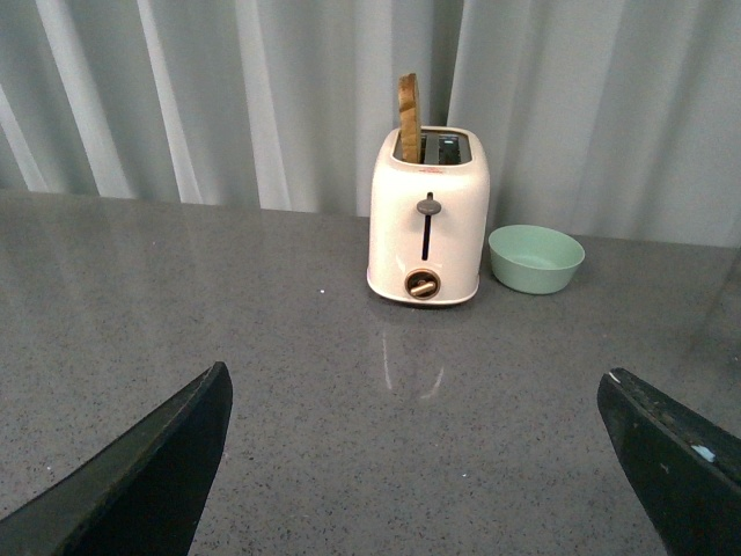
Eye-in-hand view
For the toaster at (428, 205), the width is 12.3 centimetres.
